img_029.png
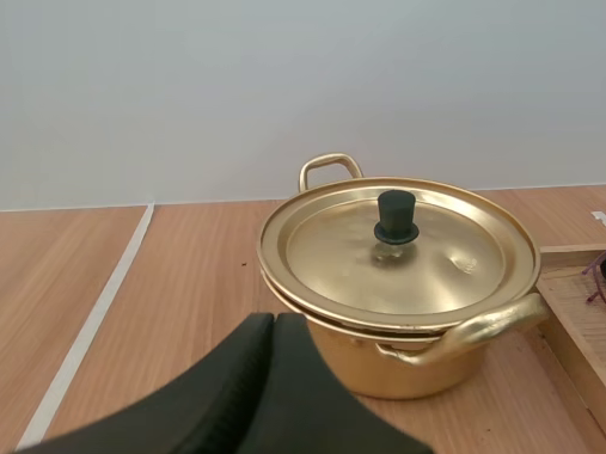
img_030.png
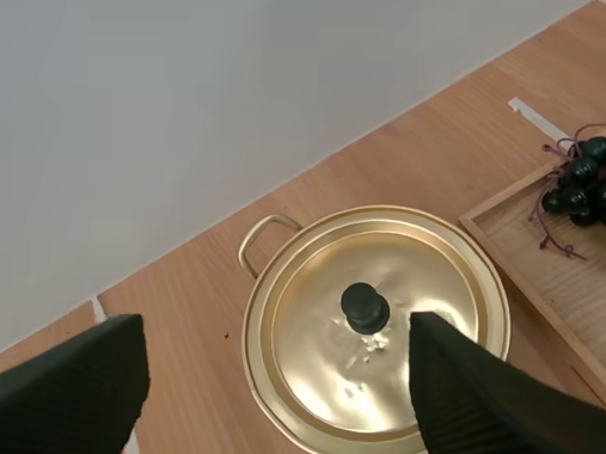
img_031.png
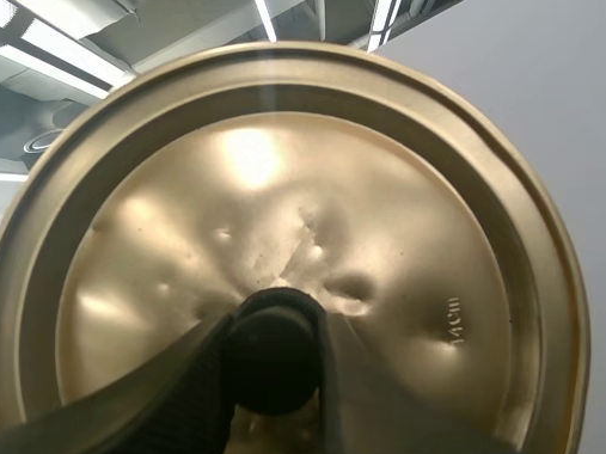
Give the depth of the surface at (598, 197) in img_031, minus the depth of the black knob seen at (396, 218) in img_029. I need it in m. 0.055
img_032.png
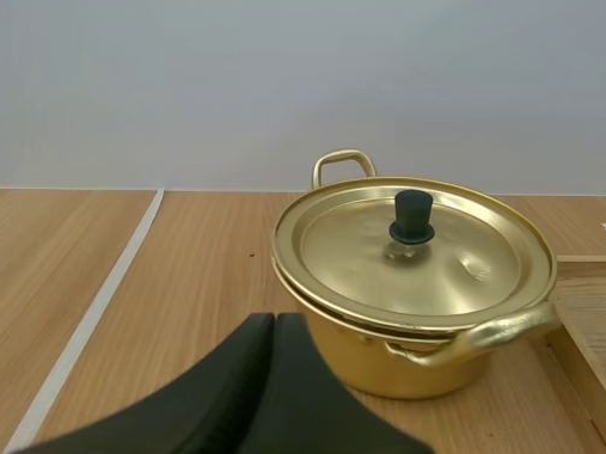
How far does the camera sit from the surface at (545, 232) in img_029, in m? 0.421
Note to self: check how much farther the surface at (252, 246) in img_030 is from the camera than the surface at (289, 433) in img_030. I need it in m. 0.173
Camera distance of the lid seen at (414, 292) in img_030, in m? 0.295
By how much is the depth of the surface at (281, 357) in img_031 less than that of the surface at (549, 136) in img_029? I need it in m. 0.352
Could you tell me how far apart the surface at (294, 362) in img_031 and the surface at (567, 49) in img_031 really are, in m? 0.331
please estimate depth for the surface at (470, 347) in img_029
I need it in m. 0.204
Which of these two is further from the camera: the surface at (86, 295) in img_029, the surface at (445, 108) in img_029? surface at (445, 108) in img_029
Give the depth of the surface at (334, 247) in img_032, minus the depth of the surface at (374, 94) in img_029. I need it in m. -0.158
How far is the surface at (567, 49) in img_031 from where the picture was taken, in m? 0.327
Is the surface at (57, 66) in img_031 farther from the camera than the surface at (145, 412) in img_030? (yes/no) Yes
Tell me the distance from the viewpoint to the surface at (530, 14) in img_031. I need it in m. 0.326
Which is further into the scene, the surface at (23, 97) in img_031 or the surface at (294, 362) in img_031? surface at (23, 97) in img_031
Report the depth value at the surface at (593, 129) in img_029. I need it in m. 0.463
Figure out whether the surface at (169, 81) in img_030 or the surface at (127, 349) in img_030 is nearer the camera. surface at (127, 349) in img_030
